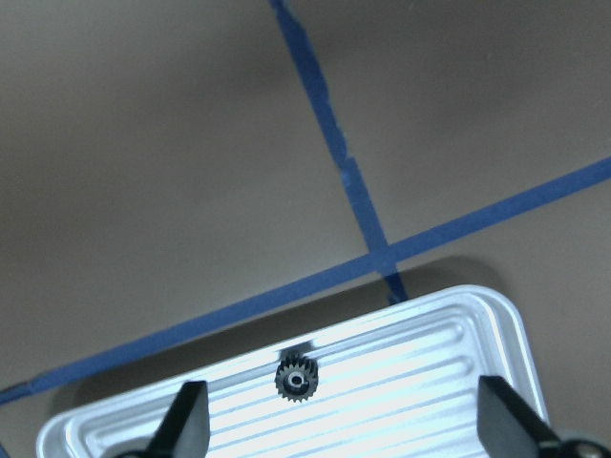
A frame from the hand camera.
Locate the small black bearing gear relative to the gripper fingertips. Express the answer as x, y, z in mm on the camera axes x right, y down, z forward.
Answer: (-16, 13, 59)
